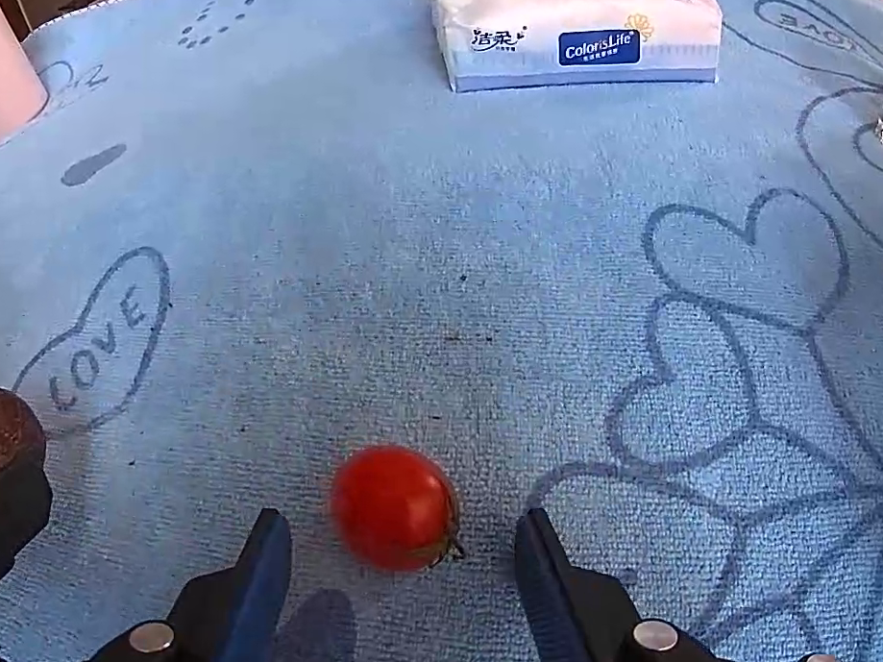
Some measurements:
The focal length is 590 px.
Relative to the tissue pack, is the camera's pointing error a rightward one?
no

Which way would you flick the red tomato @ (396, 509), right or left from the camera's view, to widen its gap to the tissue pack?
left

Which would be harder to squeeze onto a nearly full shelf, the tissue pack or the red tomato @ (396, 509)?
the tissue pack

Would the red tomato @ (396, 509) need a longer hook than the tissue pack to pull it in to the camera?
no

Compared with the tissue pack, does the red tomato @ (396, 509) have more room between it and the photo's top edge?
yes

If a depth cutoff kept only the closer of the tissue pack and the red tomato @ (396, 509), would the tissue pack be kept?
no

